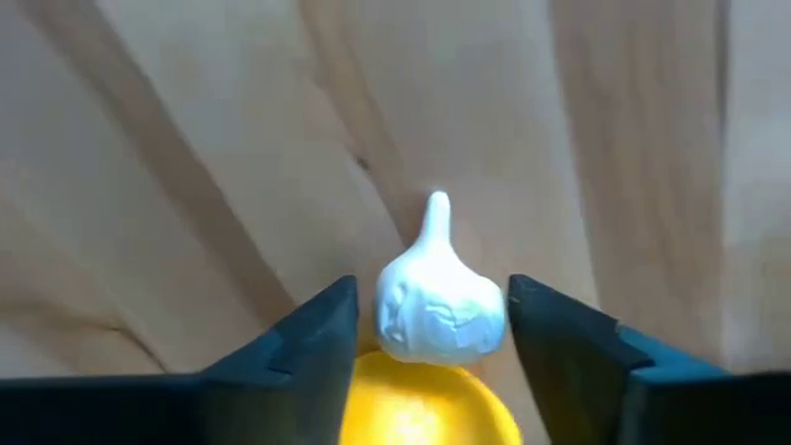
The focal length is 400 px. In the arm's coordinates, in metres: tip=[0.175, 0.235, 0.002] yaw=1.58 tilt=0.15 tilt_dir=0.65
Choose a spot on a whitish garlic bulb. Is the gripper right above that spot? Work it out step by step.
Whitish garlic bulb: pixel (439, 303)
Where the gripper would land: (441, 293)
Offset right in the picture ≈ -0.005 m
Offset up in the picture ≈ 0.011 m (as if seen from straight overhead; perspective puts the point's pixel below the landing spot)
Picture right, in the arm's axes = (cos(yaw), sin(yaw)) = (cos(1.58), sin(1.58)) = (-0.009, 1.000)
Picture up, in the arm's axes = (-sin(yaw), cos(yaw)) = (-1.000, -0.009)
Move = offset right × picture right + offset up × picture up = -0.005 × (-0.009, 1.000) + 0.011 × (-1.000, -0.009) = (-0.011, -0.005) m
Target = tip + move = (0.175, 0.235) + (-0.011, -0.005) = (0.164, 0.230) m
Length of the move = √((-0.011)² + (-0.005)²) = 0.012 m
Lined up (within 0.02 m)? 0.012 < 0.02, so yes
